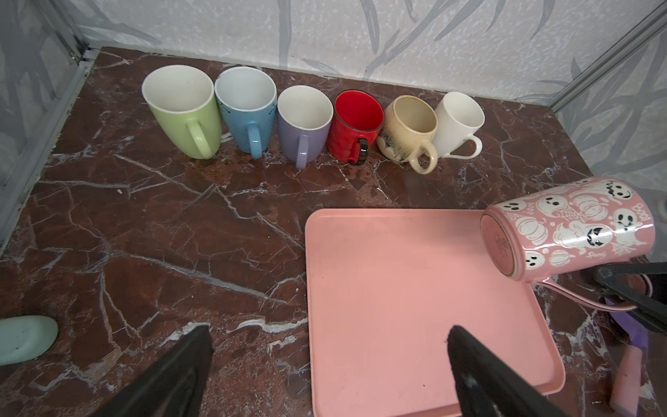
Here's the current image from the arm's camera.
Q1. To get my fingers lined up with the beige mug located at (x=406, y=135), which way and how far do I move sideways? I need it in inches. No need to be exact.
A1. 5 in right

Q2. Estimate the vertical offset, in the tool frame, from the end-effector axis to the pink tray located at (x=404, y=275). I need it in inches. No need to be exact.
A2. 7 in down

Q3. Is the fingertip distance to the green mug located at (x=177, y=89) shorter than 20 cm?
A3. No

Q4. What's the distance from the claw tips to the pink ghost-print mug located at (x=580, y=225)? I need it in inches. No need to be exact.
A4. 11 in

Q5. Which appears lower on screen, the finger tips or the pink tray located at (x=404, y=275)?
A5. The finger tips

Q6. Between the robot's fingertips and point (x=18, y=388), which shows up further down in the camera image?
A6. Point (x=18, y=388)

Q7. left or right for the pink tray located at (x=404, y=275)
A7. Right

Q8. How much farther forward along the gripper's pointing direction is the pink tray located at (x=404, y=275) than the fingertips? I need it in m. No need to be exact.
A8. 0.22 m

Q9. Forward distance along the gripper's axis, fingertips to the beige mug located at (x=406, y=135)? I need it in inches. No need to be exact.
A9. 13 in

